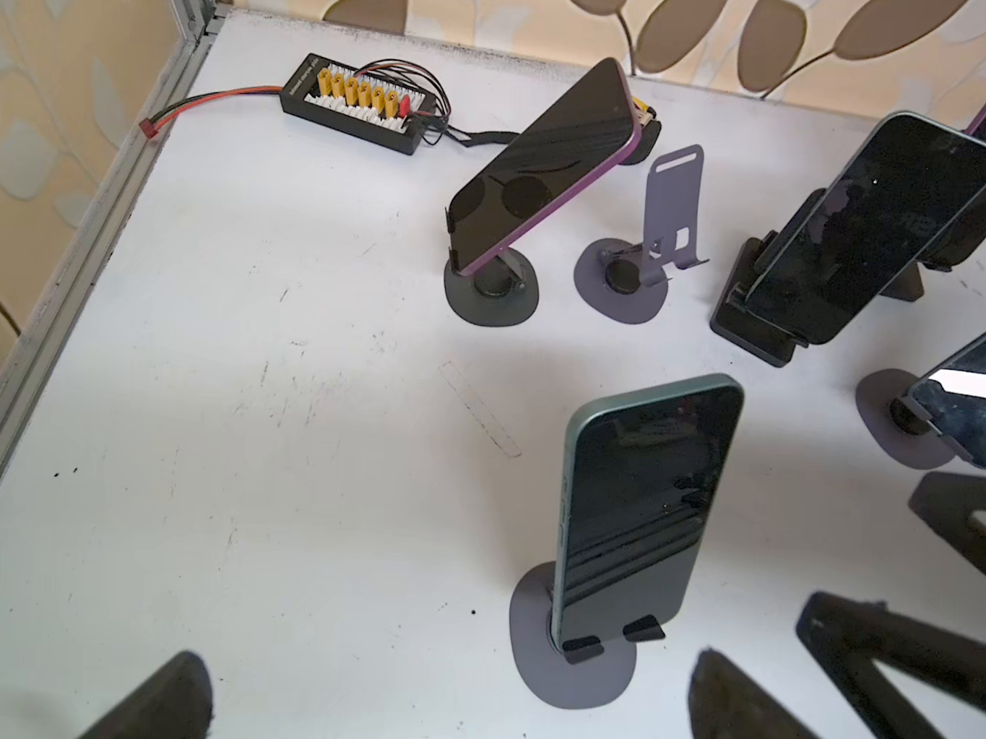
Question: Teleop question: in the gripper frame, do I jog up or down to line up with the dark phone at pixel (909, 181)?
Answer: up

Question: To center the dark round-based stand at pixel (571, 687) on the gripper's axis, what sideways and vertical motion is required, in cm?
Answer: right: 8, down: 20

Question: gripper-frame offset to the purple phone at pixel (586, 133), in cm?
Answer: right: 8, up: 9, forward: 27

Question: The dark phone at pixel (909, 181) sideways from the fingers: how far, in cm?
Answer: right: 30

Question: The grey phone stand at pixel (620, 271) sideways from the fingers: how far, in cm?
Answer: right: 15

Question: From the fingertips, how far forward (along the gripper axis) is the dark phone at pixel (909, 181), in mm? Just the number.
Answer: 274

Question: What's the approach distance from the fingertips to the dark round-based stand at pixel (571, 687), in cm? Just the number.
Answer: 13

